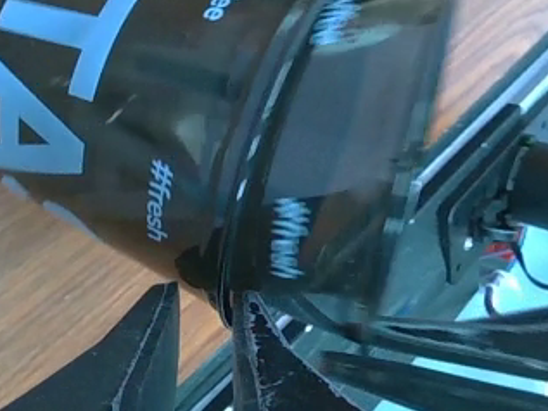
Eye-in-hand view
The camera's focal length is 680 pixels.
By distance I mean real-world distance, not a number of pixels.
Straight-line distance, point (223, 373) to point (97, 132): 0.207 metres.
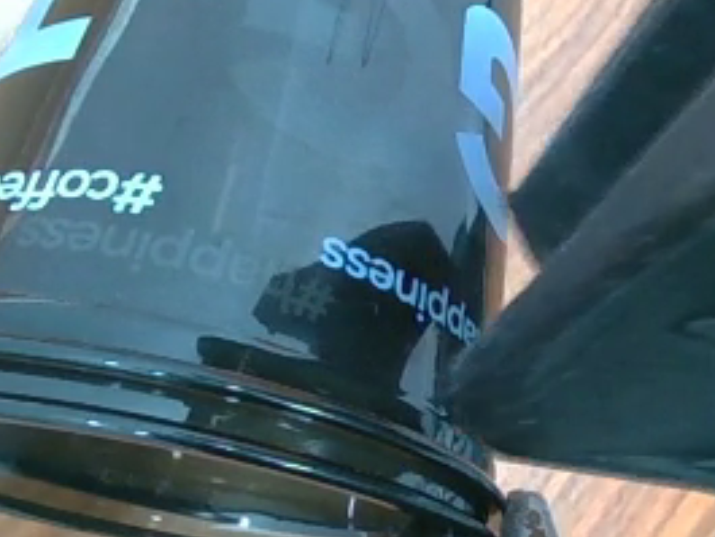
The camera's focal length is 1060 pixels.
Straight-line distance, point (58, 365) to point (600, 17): 0.216 metres.
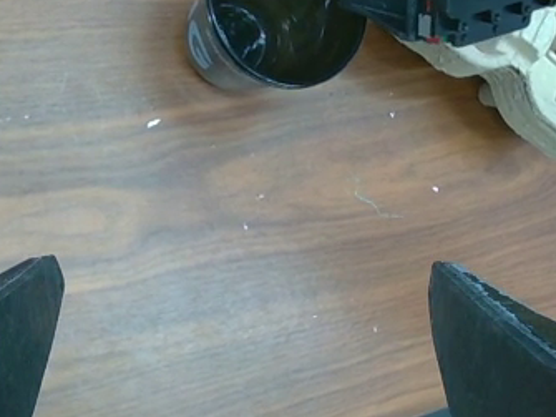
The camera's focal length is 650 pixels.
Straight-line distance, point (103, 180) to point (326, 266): 0.160 metres.
